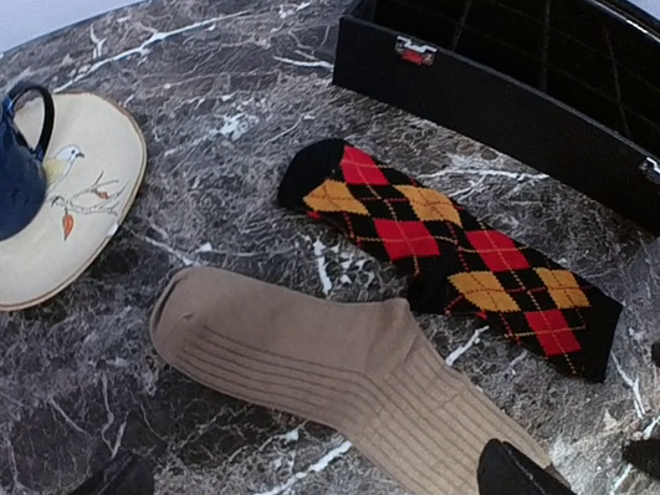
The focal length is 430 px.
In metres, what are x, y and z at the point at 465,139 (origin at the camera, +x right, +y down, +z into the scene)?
(0.119, -0.094, 0.354)

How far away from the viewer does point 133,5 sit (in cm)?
41.1

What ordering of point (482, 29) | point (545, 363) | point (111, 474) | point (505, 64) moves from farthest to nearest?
point (482, 29), point (505, 64), point (545, 363), point (111, 474)

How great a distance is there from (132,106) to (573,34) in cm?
48.2

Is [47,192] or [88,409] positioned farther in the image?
[47,192]

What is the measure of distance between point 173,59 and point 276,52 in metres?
0.102

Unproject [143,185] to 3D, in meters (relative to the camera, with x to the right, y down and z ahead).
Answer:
(-0.144, -0.048, 0.306)

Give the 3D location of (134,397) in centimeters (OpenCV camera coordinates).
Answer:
(-12.3, 9.6, 24.1)

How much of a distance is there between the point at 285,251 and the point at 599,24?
1.459ft

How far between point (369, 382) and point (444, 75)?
0.234m

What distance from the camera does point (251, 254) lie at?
0.953 ft

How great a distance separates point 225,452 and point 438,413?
13.5 centimetres

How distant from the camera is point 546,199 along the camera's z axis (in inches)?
13.22

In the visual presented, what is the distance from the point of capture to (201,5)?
0.412 m

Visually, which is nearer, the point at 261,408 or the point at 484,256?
the point at 261,408

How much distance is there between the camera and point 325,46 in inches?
15.41

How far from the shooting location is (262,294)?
275mm

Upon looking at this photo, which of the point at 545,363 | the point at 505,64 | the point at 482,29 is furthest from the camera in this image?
the point at 482,29

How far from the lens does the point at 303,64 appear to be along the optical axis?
0.377 m

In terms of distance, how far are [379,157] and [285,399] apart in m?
0.198

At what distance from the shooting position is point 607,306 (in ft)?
0.948

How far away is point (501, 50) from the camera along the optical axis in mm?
345

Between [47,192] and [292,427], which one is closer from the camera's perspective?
[292,427]
